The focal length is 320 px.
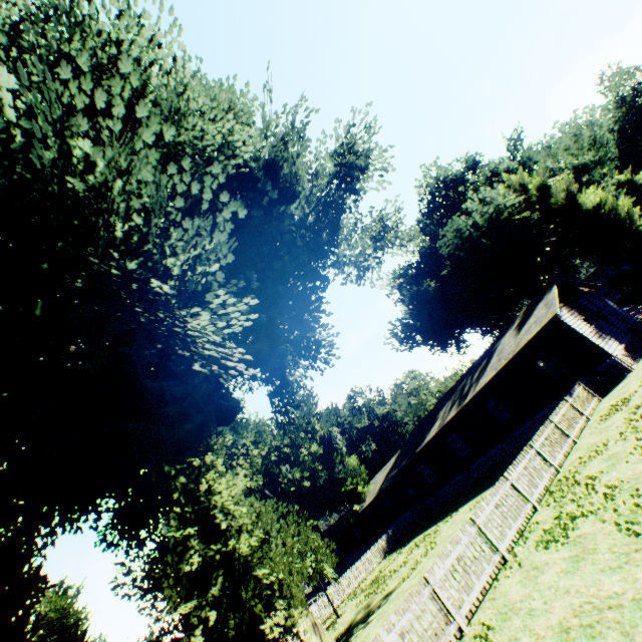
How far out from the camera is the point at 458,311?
34.7 metres

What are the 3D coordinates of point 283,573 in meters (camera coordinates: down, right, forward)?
(6.52, -0.97, 8.30)

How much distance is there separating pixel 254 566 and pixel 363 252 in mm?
22757

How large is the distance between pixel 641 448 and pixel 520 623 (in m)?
5.68

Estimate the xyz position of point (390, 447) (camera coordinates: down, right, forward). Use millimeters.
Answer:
(24411, 13411, 61750)

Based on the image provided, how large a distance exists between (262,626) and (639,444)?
10.9 meters

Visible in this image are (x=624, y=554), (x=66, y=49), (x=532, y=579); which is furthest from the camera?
(x=66, y=49)

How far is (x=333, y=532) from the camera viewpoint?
5869cm

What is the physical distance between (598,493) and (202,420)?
1486 cm

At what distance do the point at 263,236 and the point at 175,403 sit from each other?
35.5ft

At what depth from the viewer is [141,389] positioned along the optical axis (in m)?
15.1

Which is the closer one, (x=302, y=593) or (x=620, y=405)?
(x=302, y=593)

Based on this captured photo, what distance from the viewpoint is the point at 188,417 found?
50.8 ft

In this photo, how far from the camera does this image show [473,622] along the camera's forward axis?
24.6 ft

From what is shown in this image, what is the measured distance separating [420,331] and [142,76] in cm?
3436

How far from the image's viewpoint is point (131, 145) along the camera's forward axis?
29.9 ft

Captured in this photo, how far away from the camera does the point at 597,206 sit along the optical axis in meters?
23.5

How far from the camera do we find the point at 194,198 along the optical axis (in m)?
16.5

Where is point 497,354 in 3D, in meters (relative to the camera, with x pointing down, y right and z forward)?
(2.47, 12.96, 23.62)

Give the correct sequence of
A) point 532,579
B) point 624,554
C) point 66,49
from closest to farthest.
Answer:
point 624,554 < point 532,579 < point 66,49

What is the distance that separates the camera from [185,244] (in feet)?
37.3

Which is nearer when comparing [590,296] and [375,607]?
[375,607]
